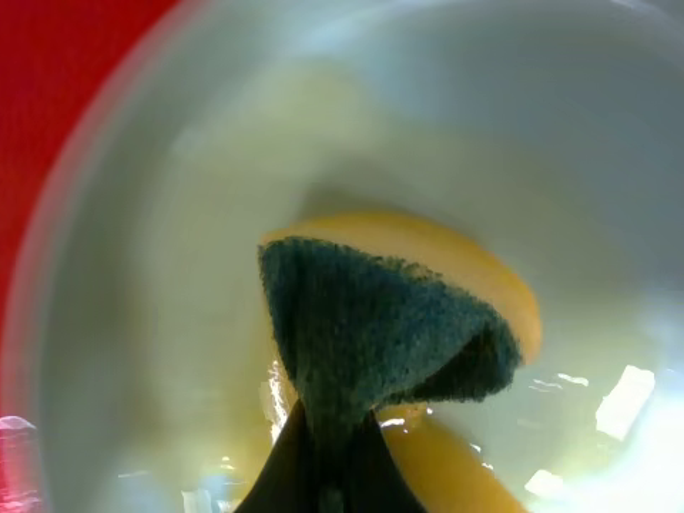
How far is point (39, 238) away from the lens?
95 millimetres

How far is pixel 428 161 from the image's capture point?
0.098 m

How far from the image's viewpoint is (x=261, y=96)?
0.093 metres

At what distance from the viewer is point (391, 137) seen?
9.6 cm

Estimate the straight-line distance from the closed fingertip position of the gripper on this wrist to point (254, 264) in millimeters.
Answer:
37

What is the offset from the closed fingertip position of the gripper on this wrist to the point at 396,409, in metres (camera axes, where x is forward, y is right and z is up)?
(0.010, 0.015, -0.001)

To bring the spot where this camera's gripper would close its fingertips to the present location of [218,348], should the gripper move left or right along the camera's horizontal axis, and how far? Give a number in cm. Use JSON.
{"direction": "left", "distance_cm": 2.5}

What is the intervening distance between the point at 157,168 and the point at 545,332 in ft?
0.300

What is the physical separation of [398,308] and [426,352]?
0.013m

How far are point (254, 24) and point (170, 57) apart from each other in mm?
18

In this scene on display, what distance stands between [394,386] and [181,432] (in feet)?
0.169

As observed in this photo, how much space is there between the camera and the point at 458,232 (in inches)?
3.96

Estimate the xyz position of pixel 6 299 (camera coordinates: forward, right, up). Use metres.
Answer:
(0.097, -0.071, -0.009)

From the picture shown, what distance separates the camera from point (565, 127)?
0.098 metres

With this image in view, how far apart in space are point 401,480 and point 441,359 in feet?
0.125

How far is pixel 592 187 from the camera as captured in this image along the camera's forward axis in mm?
101

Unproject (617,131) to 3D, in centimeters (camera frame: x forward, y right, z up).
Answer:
(9.9, 5.9, 2.7)

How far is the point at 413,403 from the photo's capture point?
0.105 meters

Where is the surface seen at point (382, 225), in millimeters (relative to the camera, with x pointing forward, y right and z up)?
(98, 9, 6)

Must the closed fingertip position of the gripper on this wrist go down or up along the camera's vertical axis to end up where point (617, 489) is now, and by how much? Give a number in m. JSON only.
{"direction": "down", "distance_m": 0.022}

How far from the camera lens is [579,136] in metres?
0.099

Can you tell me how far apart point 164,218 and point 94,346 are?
0.032 m
